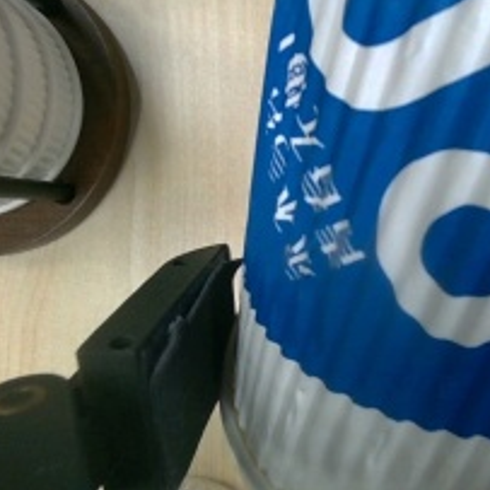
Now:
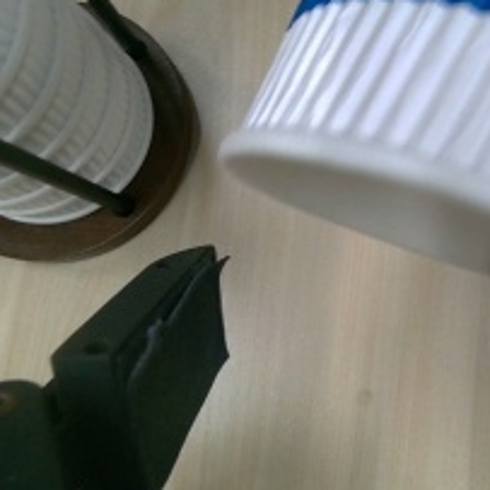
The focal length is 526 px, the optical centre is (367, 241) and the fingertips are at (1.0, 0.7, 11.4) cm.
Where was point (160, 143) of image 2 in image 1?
[93, 117]
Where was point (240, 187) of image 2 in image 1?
[193, 157]
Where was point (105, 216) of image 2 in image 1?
[43, 205]
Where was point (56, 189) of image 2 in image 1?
out of view
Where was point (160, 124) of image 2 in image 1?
[90, 94]
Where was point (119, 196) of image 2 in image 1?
[58, 185]
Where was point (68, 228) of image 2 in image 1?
[5, 220]
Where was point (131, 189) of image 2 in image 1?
[67, 173]
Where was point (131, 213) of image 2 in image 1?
[72, 199]
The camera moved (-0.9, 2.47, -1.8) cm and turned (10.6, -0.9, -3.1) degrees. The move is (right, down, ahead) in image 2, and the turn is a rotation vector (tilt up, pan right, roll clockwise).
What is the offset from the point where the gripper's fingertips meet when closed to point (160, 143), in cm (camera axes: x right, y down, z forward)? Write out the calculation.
Same point in image 1: (93, 117)
Lens distortion: small
Corrected for the turn = (93, 117) rotated by (-10.6, 0.9, 3.1) degrees = (115, 203)
Parallax in y = 203 − 143 = 60 px
Pixels from centre = 203 − 241 = -38 px
Depth = (focal length × move down − pixels from centre × move ahead) / parallax = (526 × 2.47 − (-38) × (-1.8)) / 60 = (1299.22 − 68.4) / 60 = 1230.82 / 60 = 20.5 cm
Right of the camera = (x − centre x) × depth / focal length = (160 − 367) × 20.5 / 526 = -8.1 cm
Down from the camera = (y − centre y) × depth / focal length = (143 − 241) × 20.5 / 526 = -3.8 cm
Offset = (right, down, depth) − fingertips = (-8.1, -3.8, 20.5) − (1.0, 0.7, 11.4) = (-9.1, -4.5, 9.1) cm
If I closed now, would that point be between the fingertips? no
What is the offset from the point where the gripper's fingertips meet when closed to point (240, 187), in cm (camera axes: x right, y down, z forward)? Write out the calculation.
Same point in image 1: (193, 157)
Lens distortion: small
Corrected for the turn = (193, 157) rotated by (-10.6, 0.9, 3.1) degrees = (207, 246)
Parallax in y = 246 − 187 = 59 px
Pixels from centre = 246 − 241 = 5 px
Depth = (focal length × move down − pixels from centre × move ahead) / parallax = (526 × 2.47 − 5 × (-1.8)) / 59 = (1299.22 − (-9)) / 59 = 1308.22 / 59 = 22.2 cm
Right of the camera = (x − centre x) × depth / focal length = (240 − 367) × 22.2 / 526 = -5.4 cm
Down from the camera = (y − centre y) × depth / focal length = (187 − 241) × 22.2 / 526 = -2.3 cm
Offset = (right, down, depth) − fingertips = (-5.4, -2.3, 22.2) − (1.0, 0.7, 11.4) = (-6.4, -3.0, 10.8) cm
If I closed now, would that point be between the fingertips? no
